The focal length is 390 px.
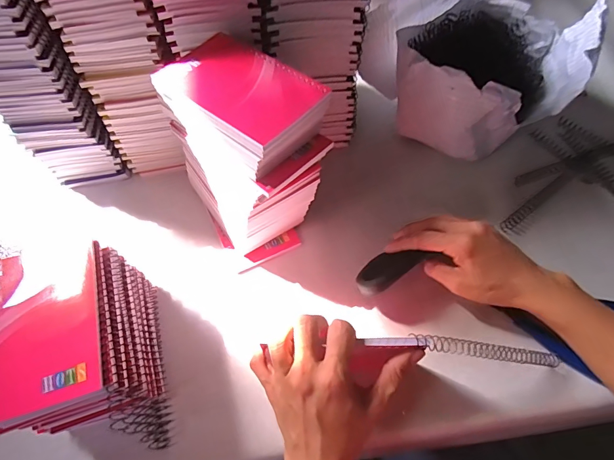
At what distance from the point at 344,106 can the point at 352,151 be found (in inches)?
2.57

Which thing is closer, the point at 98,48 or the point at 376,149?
the point at 98,48

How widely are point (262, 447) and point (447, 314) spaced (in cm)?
21.9

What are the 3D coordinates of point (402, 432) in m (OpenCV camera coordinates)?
(0.082, 0.176, 0.332)

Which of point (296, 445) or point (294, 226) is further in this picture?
point (294, 226)

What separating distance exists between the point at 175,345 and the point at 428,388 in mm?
242

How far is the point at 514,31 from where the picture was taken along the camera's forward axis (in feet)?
1.670

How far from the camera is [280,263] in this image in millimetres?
424

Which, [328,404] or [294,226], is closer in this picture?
[328,404]

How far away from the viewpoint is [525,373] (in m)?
0.362

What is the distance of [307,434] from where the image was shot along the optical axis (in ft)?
0.912

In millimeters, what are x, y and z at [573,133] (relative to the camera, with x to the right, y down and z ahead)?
(325, -117, 499)

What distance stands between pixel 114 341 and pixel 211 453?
0.137m

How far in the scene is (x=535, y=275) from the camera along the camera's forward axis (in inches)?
13.46

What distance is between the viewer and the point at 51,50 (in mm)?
364

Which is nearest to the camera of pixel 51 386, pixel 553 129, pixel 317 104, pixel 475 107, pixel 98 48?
pixel 51 386

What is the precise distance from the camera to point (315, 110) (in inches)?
12.43

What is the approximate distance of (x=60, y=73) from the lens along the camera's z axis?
379 millimetres

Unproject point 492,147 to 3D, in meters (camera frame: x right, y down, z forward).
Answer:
(0.218, -0.096, 0.476)

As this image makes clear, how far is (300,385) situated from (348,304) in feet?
0.442

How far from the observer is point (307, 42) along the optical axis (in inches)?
15.54

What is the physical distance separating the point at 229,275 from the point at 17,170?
347 millimetres

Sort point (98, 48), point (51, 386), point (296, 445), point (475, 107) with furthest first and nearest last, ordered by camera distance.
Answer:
1. point (475, 107)
2. point (98, 48)
3. point (296, 445)
4. point (51, 386)
